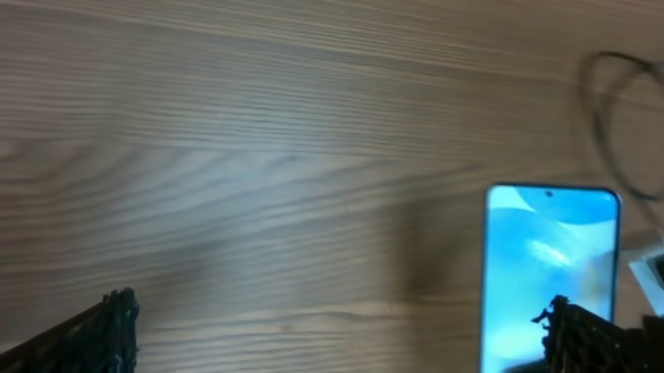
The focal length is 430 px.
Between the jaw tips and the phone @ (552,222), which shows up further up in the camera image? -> In the camera image, the phone @ (552,222) appears further up.
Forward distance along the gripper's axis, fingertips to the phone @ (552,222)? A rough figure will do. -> Still 0.16 m.
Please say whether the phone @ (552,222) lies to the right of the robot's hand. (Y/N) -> Y.
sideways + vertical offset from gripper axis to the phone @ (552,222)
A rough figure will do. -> The gripper should go 0.13 m to the right and 0.08 m down.
